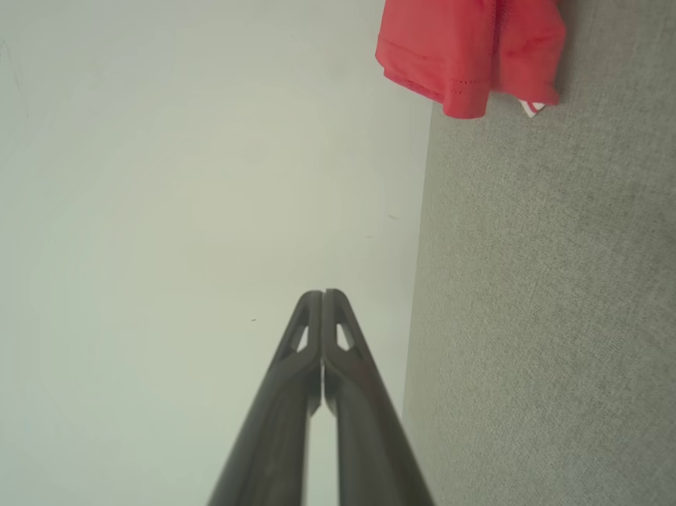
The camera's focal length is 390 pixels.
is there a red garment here yes
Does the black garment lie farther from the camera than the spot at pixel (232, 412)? I can't spot any black garment.
